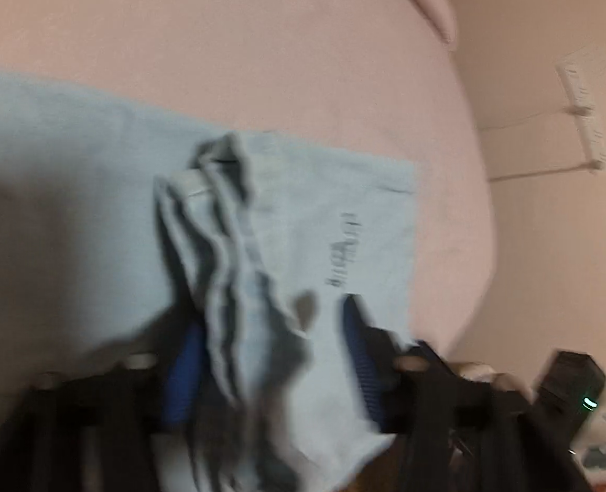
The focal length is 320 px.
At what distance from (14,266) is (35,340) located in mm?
21

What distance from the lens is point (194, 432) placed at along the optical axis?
0.091 meters

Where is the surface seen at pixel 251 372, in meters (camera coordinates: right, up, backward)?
(-0.016, -0.042, -0.101)

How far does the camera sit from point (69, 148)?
0.070 metres

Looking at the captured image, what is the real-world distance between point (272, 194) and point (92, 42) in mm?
84

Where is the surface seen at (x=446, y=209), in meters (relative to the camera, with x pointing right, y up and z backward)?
(0.165, 0.040, -0.343)

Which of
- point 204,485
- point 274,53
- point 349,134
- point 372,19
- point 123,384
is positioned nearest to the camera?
point 123,384

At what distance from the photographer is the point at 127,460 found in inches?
1.66

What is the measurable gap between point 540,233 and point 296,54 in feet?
3.692

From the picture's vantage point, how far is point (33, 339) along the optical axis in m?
0.062

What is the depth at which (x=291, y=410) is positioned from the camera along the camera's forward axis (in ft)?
0.357

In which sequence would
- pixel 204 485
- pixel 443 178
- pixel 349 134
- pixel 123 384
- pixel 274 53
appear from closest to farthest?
pixel 123 384
pixel 204 485
pixel 274 53
pixel 349 134
pixel 443 178

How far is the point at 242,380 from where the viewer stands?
9.7 cm

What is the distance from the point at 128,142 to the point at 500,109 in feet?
3.982

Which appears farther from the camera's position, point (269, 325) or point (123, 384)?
point (269, 325)

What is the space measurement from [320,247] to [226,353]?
0.060 meters

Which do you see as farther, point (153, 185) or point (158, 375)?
point (153, 185)

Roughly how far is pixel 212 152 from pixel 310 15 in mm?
149

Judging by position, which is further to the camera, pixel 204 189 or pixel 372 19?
pixel 372 19

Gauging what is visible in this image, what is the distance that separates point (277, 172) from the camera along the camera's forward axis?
0.374 ft

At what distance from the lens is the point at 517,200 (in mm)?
943

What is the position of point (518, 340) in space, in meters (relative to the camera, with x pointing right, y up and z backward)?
(0.819, -0.368, -0.990)

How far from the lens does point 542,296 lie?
92.6cm
